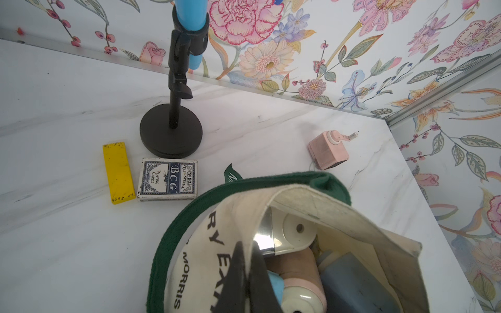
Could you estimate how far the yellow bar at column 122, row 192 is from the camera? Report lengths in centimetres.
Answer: ~26.4 centimetres.
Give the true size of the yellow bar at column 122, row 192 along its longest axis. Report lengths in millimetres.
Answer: ~92 millimetres.
